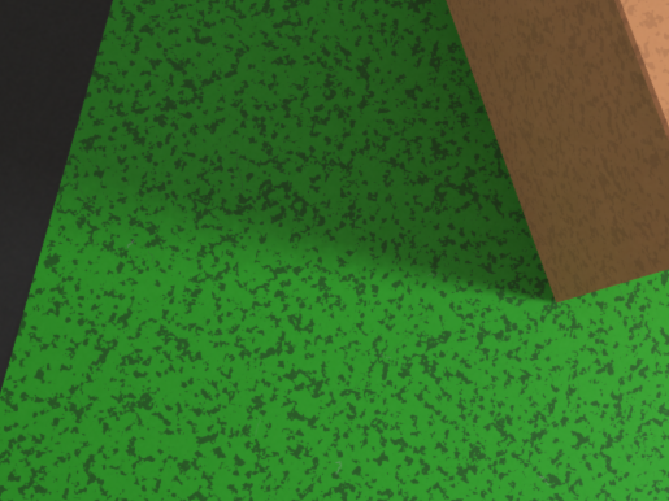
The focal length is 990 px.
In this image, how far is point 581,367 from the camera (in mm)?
299

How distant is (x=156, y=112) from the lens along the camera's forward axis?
0.296m

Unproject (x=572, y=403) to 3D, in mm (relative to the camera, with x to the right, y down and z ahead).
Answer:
(72, 46, 297)

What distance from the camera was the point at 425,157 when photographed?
0.304m

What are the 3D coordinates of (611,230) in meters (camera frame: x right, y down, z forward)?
(0.070, -0.005, 0.248)

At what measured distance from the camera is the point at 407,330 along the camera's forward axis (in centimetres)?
29.5

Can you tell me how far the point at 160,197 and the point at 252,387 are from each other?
6.2 centimetres

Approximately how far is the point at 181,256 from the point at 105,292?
2.4 centimetres

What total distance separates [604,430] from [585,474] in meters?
0.015

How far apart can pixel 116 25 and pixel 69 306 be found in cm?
8.6

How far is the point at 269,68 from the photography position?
11.91 inches

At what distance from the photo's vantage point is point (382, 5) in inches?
12.20

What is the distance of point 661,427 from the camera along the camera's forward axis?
0.299 meters

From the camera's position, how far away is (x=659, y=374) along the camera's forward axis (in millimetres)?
302

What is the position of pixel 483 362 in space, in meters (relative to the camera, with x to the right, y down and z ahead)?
(0.045, 0.034, 0.296)

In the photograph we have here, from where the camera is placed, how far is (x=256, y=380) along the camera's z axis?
0.287 m
